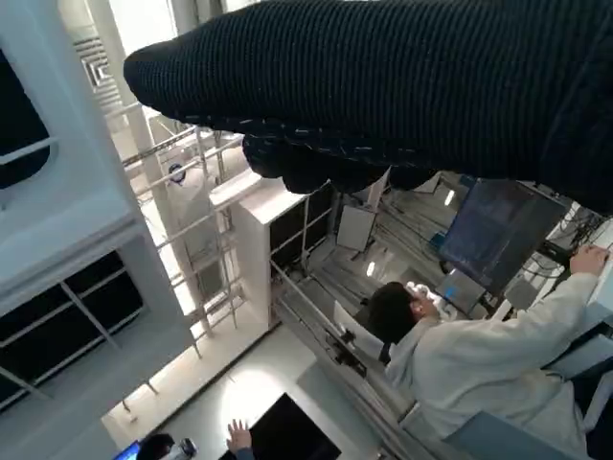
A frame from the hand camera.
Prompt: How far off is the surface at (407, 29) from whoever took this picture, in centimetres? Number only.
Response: 6.2

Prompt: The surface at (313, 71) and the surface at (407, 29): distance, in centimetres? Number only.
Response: 1.7

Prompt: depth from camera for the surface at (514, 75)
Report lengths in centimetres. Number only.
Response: 5.7

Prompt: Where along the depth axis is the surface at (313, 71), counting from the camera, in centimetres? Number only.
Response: 6.9

